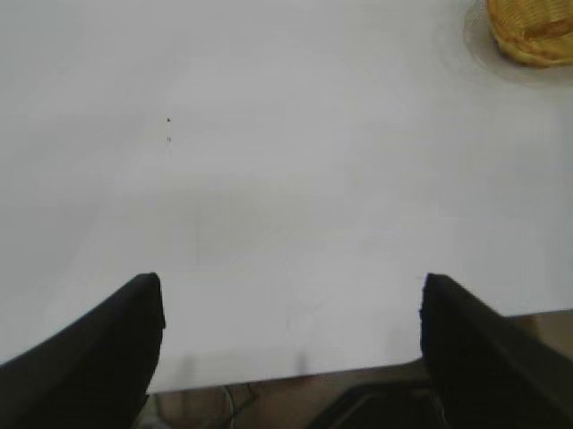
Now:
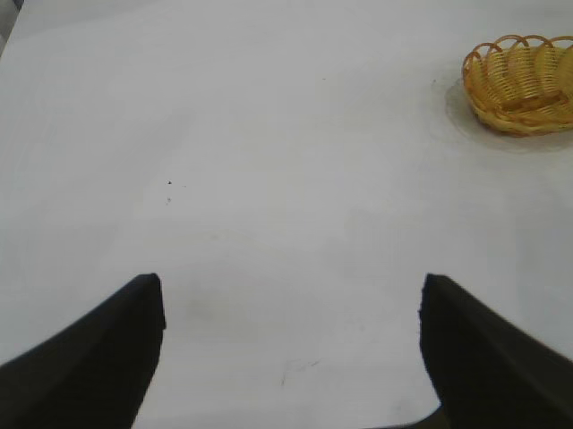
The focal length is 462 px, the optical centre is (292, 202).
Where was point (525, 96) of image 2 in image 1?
[552, 19]
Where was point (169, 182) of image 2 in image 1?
[168, 120]
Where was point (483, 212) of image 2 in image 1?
[493, 153]
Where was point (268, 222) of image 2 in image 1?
[270, 164]
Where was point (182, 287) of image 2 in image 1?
[186, 231]
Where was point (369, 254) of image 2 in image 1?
[373, 198]
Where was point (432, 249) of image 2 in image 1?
[438, 194]
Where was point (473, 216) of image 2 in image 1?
[482, 158]
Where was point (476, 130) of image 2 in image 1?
[494, 60]
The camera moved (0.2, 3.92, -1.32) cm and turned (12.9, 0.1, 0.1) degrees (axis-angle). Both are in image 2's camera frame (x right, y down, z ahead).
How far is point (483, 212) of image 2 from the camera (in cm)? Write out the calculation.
In image 1: (493, 153)
Lens distortion: small
With the camera's turn undone = (493, 153) rotated by (-12.9, -0.1, -0.1) degrees = (492, 257)
Shift in y = 257 - 212 = 45 px
Pixels from centre = 257 - 202 = 55 px
Depth = (focal length × move down - pixels from centre × move ahead) / shift = (462 × 3.92 - 55 × (-1.32)) / 45 = (1811.04 - (-72.6)) / 45 = 1883.64 / 45 = 41.9 cm
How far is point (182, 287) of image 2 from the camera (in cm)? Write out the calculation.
In image 1: (186, 231)
Lens distortion: small
With the camera's turn undone = (186, 231) rotated by (-12.9, -0.1, -0.1) degrees = (181, 339)
Shift in y = 339 - 287 = 52 px
Pixels from centre = 339 - 202 = 137 px
Depth = (focal length × move down - pixels from centre × move ahead) / shift = (462 × 3.92 - 137 × (-1.32)) / 52 = (1811.04 - (-180.84)) / 52 = 1991.88 / 52 = 38.3 cm
